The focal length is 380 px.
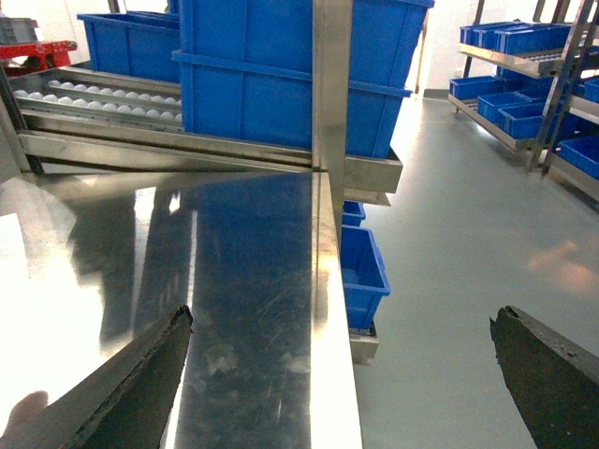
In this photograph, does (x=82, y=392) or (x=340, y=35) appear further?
(x=340, y=35)

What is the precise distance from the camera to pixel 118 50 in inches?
45.14

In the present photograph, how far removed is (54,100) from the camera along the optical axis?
3.081 feet

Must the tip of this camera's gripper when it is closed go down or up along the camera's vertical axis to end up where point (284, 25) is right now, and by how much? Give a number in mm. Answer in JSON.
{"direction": "up", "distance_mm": 416}

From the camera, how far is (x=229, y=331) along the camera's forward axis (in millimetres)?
379

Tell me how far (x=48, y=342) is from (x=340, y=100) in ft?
1.863

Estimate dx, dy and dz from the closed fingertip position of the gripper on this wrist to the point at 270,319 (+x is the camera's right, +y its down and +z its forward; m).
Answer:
(-0.048, 0.069, 0.293)

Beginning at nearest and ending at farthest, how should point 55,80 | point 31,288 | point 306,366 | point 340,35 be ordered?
point 306,366
point 31,288
point 340,35
point 55,80

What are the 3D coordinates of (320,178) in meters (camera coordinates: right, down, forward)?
(0.027, -0.106, 0.723)

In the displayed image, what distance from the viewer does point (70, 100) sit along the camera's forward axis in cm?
95.3

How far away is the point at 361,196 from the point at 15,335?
2.191ft

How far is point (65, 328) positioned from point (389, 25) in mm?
708

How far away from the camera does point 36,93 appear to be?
991mm

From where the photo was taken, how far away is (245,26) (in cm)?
70.8

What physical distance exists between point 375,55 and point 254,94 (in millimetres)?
256

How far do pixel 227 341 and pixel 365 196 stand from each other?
0.569 meters

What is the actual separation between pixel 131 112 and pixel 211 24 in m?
0.365

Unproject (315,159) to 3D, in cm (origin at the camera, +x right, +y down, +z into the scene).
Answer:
(1.8, -14.6, 74.2)

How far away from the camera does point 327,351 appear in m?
0.358

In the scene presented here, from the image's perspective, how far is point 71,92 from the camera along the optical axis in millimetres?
1023

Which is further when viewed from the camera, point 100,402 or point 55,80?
point 55,80

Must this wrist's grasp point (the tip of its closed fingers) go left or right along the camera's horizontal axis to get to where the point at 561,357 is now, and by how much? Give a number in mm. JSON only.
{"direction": "right", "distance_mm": 43}

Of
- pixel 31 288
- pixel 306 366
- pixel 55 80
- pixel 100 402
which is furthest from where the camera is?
pixel 55 80

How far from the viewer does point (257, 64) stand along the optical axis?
73.8 cm

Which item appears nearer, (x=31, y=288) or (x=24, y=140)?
(x=31, y=288)

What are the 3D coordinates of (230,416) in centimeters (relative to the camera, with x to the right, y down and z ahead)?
(-6.1, 14.9, 29.9)

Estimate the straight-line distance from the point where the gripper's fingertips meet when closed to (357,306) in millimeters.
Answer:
1023
